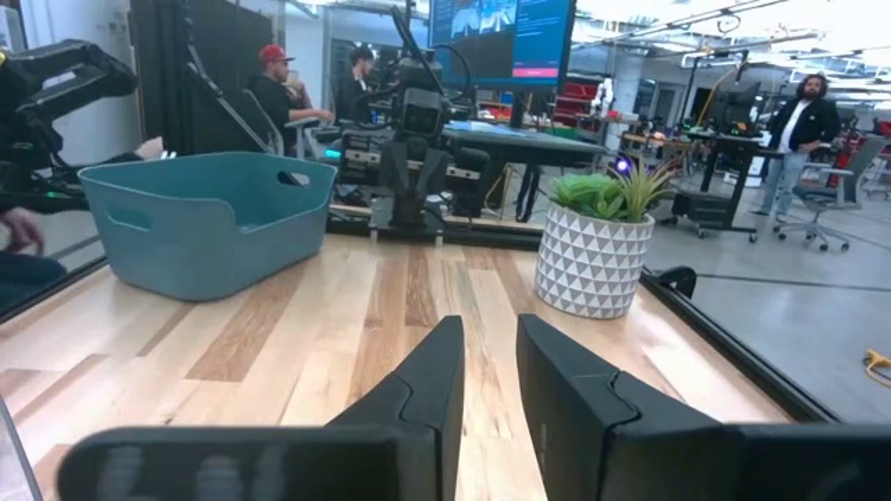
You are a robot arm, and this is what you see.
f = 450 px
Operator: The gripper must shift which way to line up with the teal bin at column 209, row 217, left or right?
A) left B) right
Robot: A
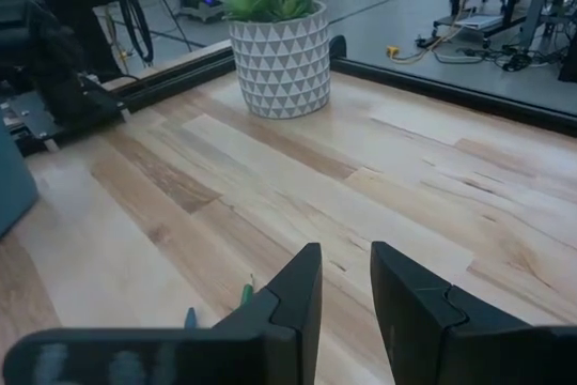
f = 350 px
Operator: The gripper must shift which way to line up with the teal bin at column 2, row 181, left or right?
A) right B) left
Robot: B
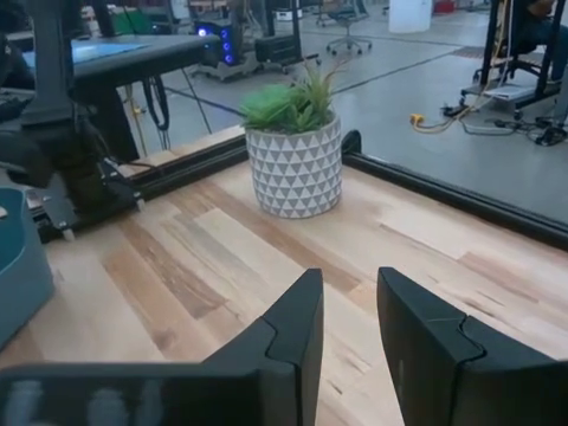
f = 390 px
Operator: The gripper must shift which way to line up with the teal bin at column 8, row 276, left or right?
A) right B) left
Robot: B
